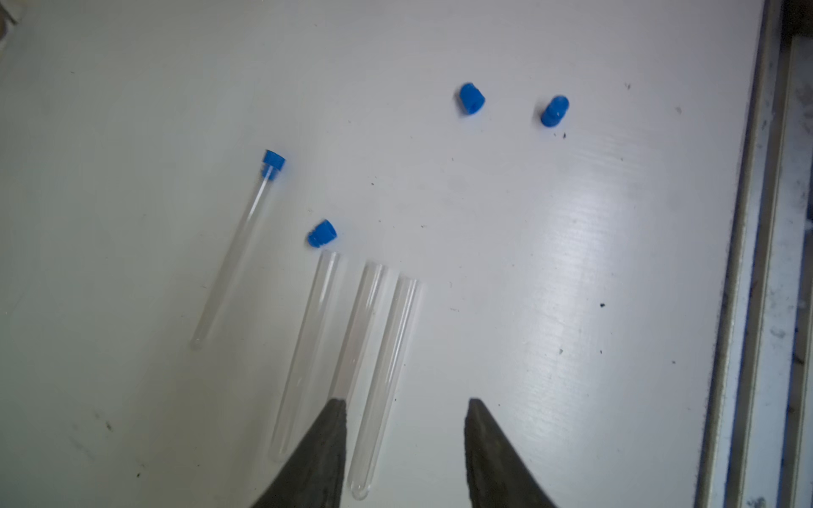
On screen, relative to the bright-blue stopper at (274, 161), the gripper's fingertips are lower.
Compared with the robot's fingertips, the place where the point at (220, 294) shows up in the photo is higher.
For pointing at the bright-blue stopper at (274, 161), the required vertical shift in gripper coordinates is up.
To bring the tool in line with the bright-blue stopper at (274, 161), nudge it left.
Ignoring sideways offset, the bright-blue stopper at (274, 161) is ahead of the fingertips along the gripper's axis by 186 mm.
